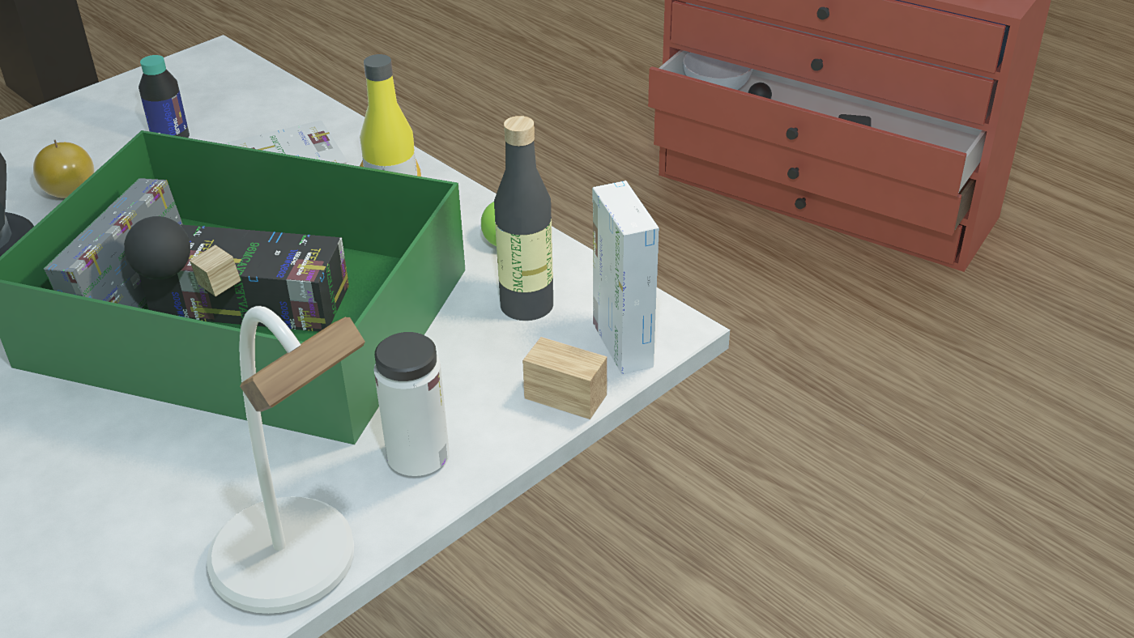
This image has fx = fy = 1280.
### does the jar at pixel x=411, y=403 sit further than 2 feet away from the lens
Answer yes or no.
Yes

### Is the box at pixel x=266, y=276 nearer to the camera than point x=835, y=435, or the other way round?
The box at pixel x=266, y=276

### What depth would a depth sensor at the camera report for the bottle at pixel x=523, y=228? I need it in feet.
4.4 feet

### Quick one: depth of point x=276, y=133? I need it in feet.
5.6 feet

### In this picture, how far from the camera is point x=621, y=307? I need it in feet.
4.2 feet

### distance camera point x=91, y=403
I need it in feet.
4.3 feet

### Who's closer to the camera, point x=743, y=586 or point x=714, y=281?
Point x=743, y=586

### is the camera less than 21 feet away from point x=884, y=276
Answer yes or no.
Yes

